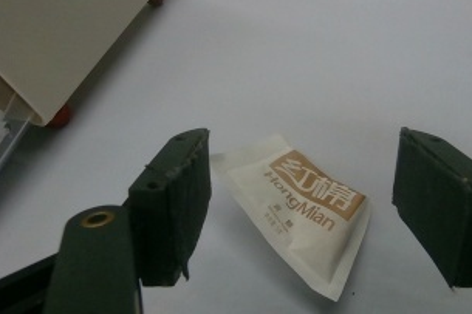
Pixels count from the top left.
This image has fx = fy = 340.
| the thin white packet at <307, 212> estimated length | 6.5 cm. |
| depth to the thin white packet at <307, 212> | 13.4 cm. |
